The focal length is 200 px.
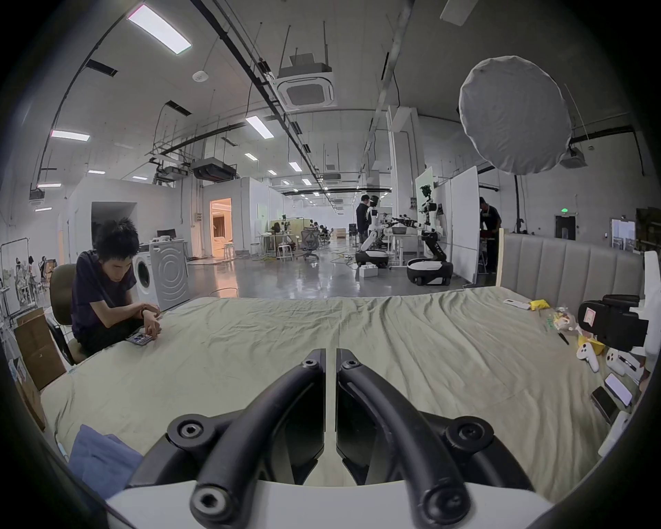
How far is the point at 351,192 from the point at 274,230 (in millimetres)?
3157

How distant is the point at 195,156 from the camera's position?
526.3 cm

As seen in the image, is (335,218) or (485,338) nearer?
(485,338)

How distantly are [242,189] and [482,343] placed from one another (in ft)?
25.235

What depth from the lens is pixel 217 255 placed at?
659.5 cm

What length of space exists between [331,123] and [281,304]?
6993mm

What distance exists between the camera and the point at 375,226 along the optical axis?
4.001m

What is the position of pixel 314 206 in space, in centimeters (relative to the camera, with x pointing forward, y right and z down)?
(726.0, -63.1, -225.5)

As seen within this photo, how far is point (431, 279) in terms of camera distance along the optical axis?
8.730 feet

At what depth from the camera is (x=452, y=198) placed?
3.005m

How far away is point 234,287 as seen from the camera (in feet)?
10.542

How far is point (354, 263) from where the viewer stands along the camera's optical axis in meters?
4.694

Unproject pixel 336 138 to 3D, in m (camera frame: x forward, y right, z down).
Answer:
(6.340, 0.217, -4.714)

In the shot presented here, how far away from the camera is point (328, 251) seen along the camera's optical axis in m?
6.353

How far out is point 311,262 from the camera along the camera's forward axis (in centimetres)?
514.9

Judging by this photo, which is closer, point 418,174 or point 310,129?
point 418,174

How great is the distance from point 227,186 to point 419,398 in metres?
8.057

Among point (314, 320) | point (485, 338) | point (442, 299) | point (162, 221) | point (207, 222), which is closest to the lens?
point (485, 338)

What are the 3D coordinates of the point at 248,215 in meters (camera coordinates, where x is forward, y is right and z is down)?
(6.559, -2.987, -1.799)

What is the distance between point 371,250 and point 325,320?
11.539 feet

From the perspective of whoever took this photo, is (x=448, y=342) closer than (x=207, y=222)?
Yes

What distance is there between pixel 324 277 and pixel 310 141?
5.668 meters

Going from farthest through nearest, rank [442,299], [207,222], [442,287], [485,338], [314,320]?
[207,222], [442,287], [442,299], [314,320], [485,338]
